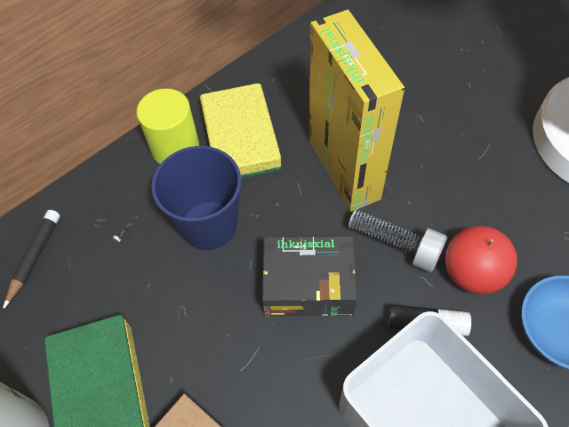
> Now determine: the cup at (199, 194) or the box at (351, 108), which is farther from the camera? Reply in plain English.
As for the cup at (199, 194) and the box at (351, 108), the farther away is the cup.
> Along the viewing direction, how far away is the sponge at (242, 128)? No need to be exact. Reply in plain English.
The sponge at (242, 128) sits 25 inches from the camera.
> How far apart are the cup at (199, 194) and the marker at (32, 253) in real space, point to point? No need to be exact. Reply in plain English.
Going straight from the cup at (199, 194) to the marker at (32, 253) covers 7 inches.
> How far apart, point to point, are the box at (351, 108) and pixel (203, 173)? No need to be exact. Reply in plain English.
The distance from the box at (351, 108) to pixel (203, 173) is 7 inches.
